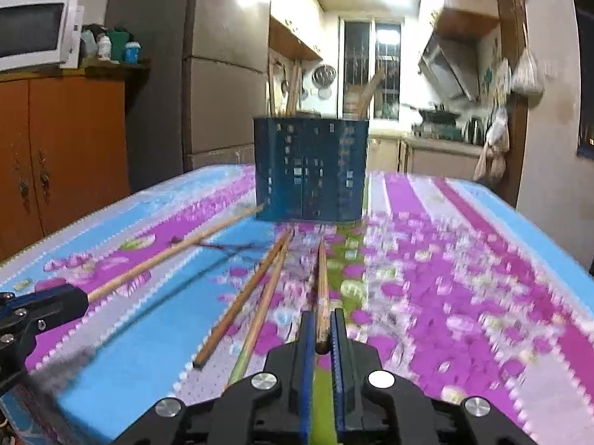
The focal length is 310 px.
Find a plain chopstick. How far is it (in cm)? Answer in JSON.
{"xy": [221, 328], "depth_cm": 20.4}
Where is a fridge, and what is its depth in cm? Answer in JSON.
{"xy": [213, 66], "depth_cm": 94.7}
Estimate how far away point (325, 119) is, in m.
0.35
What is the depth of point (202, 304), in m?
0.23
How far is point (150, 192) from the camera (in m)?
0.58
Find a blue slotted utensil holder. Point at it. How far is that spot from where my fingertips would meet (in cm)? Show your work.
Where the fingertips would meet: at (326, 332), depth ≈ 12.9 cm
Blue slotted utensil holder: at (311, 163), depth ≈ 37.3 cm
Ahead = object depth - fingertip depth = 37.3 - 12.9 = 24.4 cm
Right of the fingertips ≈ -1.6 cm
Down from the fingertips ≈ -14.0 cm
Distance = √(ahead² + right² + down²) = √(24.4² + (-1.6)² + (-14.0)²) = 28.2 cm
